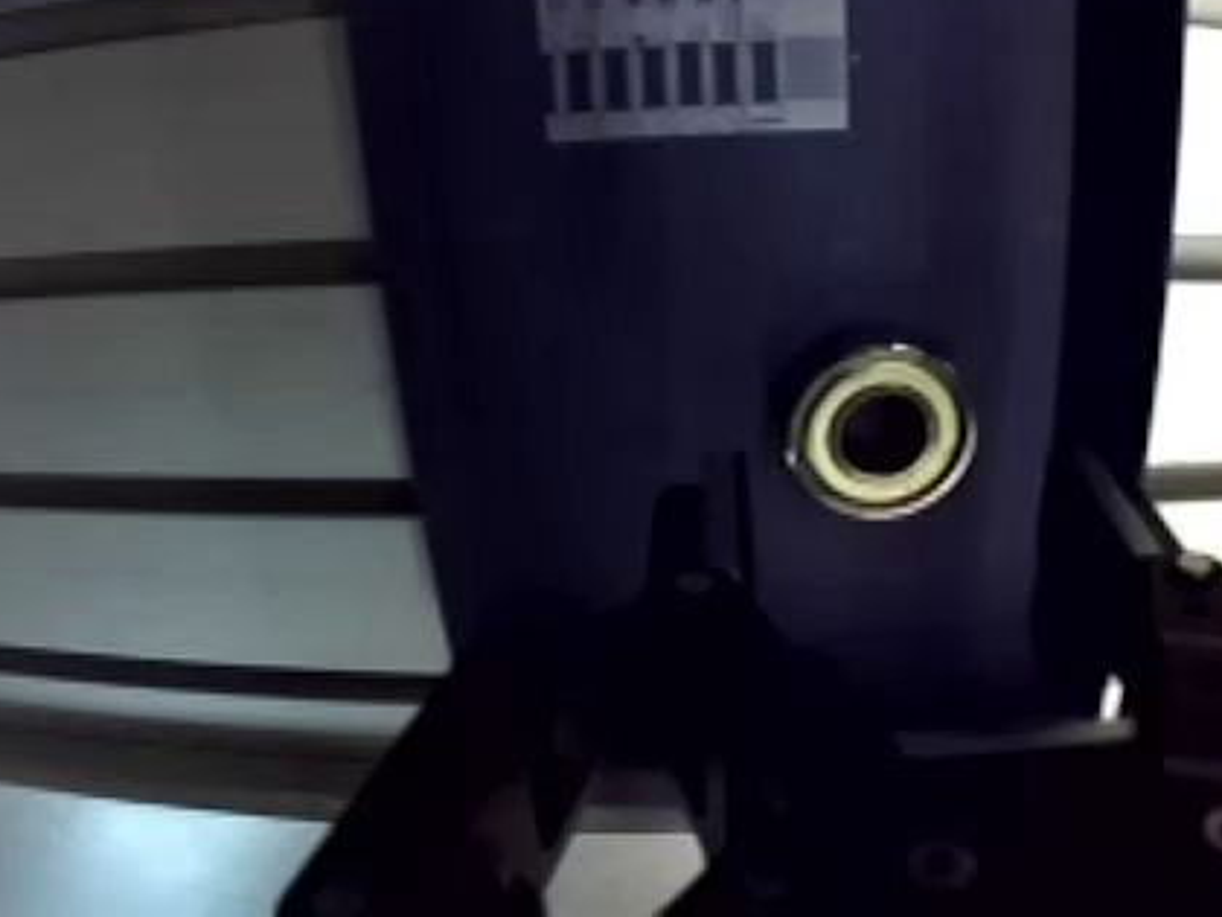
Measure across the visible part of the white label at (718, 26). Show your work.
Actual size: about 5.0 cm
Edge pixels: (539, 35), (844, 21)
Size in the image = sqrt((844 - 539)^2 + (35 - 21)^2) = 305 px
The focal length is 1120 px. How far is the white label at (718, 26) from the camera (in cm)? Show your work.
Distance from the camera = focal length * actual size / size in the image = 1120 * 5.0 / 305 = 18.4 cm
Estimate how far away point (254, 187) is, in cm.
19.1
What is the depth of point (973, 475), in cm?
21.1
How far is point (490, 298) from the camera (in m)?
0.193
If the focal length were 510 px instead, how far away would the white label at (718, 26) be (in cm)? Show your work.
Distance from the camera = focal length * actual size / size in the image = 510 * 5.0 / 305 = 8.4 cm
